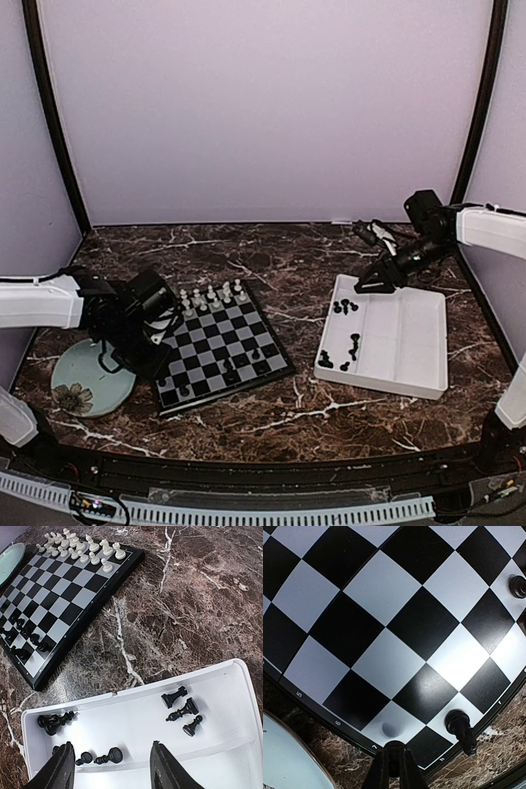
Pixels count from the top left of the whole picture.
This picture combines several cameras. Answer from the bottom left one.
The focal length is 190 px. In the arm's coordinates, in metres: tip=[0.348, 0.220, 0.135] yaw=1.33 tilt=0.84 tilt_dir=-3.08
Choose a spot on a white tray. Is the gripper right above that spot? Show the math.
White tray: pixel (133, 728)
Spot straight below the gripper: (146, 736)
Error right in the image ~ -0.015 m
Error up in the image ~ 0.011 m
Image right, in the arm's axes = (cos(yaw), sin(yaw)) = (cos(1.33), sin(1.33)) = (0.238, 0.971)
Image up, in the arm's axes = (-sin(yaw), cos(yaw)) = (-0.971, 0.238)
Move = error right * image right + error up * image up = -0.015 * (0.238, 0.971) + 0.011 * (-0.971, 0.238) = (-0.014, -0.012) m
New position = tip + move = (0.348, 0.220) + (-0.014, -0.012) = (0.334, 0.208) m
Distance to move = sqrt((-0.014)**2 + (-0.012)**2) = 0.018 m
Lined up (within 0.02 m)? 0.018 < 0.02, so yes
